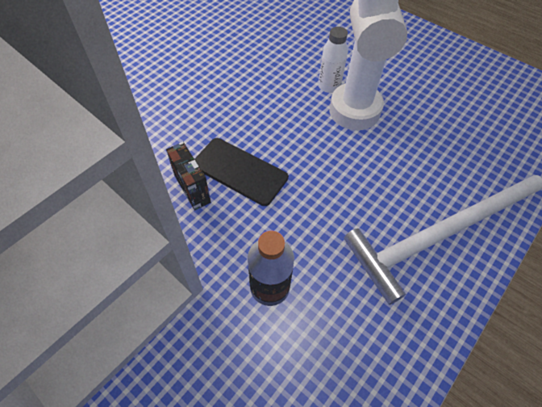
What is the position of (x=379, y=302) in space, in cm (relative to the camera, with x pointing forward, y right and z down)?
(56.0, 14.7, 13.4)

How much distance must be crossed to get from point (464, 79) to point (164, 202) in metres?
0.68

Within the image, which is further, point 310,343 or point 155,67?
point 155,67

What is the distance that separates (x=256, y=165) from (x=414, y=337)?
1.123ft

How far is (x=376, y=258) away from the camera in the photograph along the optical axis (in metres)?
0.56

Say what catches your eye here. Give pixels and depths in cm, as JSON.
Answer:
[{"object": "box", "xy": [189, 175], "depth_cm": 58.1}, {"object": "bottle", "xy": [333, 60], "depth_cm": 71.0}, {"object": "phone", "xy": [241, 171], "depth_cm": 66.3}]

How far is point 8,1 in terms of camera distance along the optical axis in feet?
0.84

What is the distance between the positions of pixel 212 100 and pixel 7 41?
0.45 meters

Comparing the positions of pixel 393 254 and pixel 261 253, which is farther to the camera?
pixel 393 254

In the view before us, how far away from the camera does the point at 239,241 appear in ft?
1.99

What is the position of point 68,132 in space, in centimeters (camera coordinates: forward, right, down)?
(28.4, -14.3, -5.0)

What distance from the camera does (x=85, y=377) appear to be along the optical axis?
0.49 metres

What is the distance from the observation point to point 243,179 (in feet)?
2.15

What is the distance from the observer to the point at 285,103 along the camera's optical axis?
0.76 m

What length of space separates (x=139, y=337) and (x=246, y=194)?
0.26 meters

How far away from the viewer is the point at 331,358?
0.52m

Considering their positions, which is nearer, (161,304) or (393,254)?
(161,304)

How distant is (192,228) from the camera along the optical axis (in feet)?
2.02
